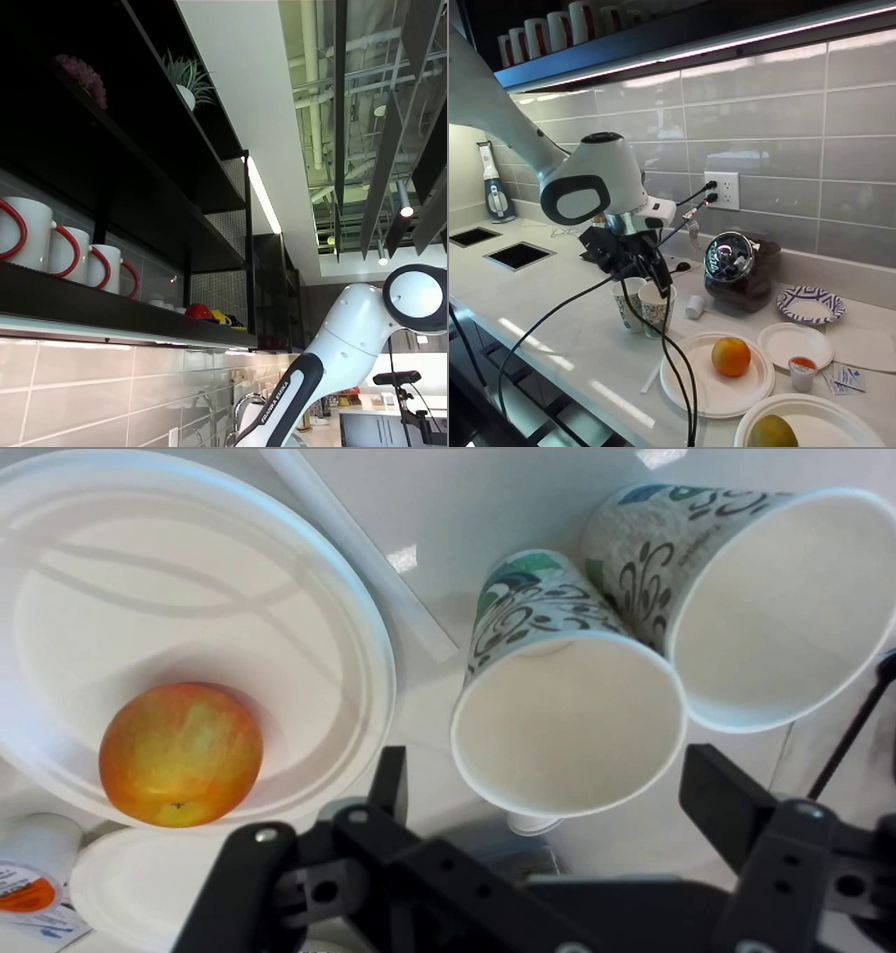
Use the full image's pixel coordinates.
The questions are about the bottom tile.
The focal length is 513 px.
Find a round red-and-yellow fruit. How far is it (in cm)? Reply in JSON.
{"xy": [180, 754], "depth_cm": 24.9}
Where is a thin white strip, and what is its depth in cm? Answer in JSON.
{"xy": [357, 547], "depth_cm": 25.6}
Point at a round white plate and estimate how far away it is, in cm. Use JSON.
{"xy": [293, 604], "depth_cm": 26.7}
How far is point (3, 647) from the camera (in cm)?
26.3
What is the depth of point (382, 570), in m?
0.264
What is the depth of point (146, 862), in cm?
35.5
